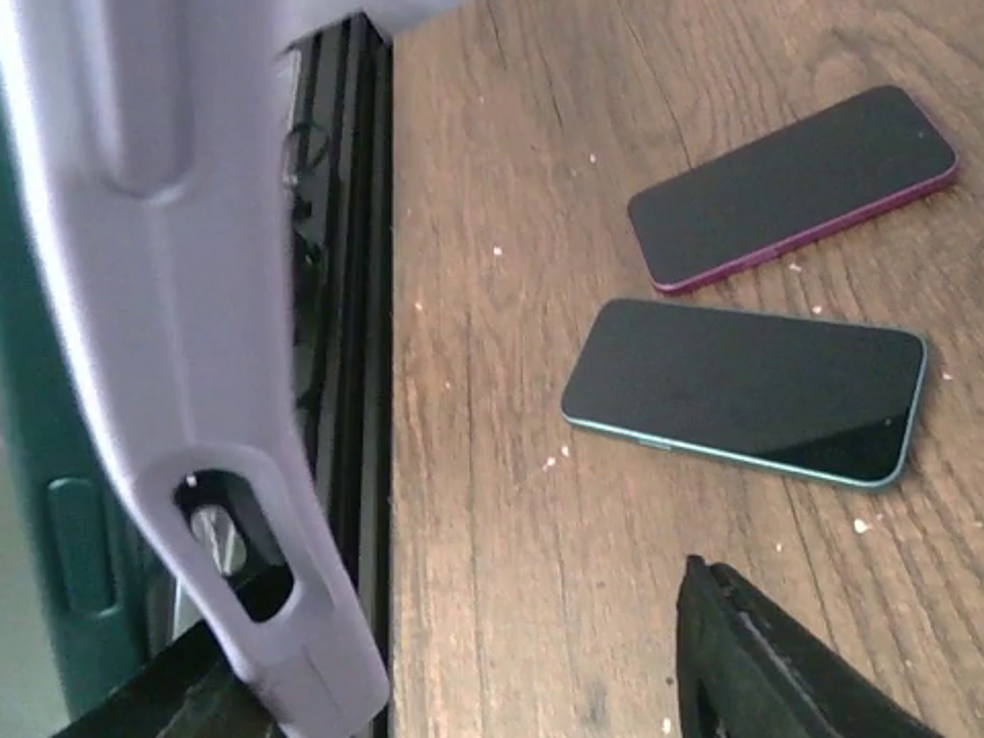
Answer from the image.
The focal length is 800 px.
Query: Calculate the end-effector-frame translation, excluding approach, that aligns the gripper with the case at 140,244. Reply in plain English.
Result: To line the gripper up with the case at 140,244, it should move 20 mm left and 57 mm up.
